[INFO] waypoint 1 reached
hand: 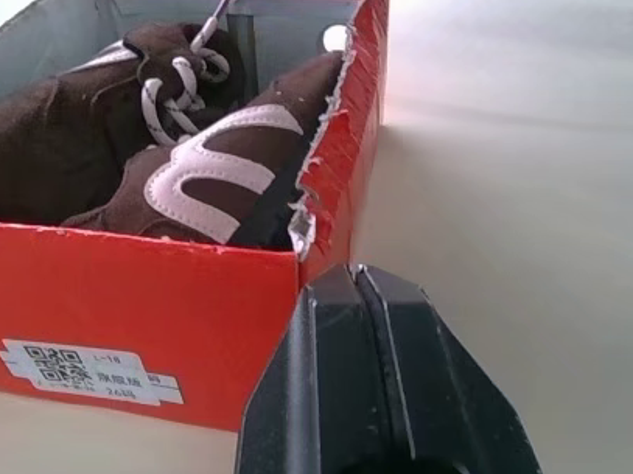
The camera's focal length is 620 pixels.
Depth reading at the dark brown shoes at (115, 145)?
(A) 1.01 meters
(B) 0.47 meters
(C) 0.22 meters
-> C
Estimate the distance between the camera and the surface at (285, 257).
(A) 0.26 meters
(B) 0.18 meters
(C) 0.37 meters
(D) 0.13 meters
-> D
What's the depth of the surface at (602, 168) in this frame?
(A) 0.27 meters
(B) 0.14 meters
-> A
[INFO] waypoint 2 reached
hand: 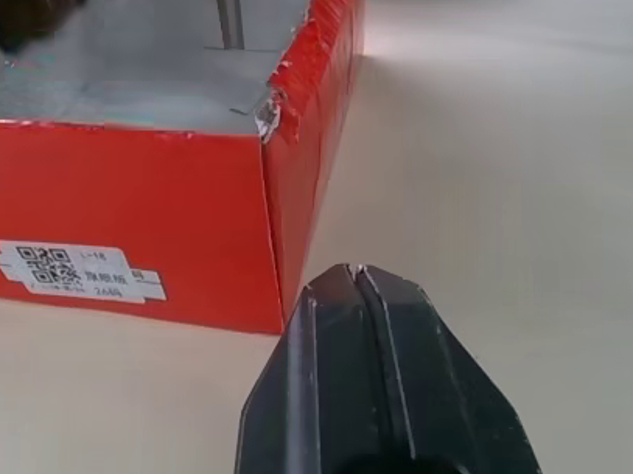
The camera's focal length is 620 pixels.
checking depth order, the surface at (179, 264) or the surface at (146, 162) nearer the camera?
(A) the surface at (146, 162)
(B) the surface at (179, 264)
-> A
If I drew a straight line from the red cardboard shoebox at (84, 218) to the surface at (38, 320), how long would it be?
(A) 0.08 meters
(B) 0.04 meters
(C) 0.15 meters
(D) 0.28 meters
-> B
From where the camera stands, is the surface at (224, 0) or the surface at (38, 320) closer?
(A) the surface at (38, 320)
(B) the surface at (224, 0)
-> A
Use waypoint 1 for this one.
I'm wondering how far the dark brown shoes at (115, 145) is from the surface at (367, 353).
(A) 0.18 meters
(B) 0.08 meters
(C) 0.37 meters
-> A
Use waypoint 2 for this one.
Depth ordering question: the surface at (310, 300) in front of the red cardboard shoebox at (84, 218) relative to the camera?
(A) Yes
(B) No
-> A
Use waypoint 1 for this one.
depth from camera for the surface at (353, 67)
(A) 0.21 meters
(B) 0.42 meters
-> A
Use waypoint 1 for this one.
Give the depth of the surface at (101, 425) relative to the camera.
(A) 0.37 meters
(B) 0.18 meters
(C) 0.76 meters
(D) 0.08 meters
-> B
